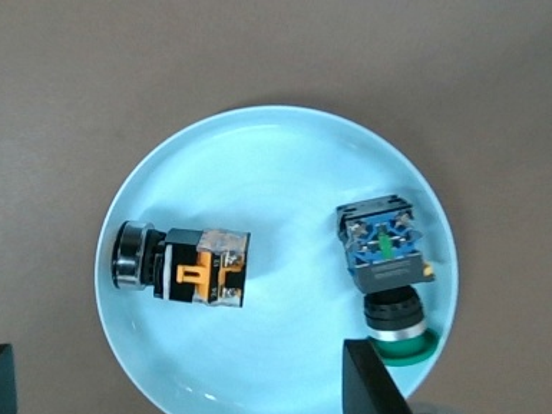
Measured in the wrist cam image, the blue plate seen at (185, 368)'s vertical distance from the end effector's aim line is 7.7cm down.
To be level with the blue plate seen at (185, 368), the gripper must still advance 14.0cm.
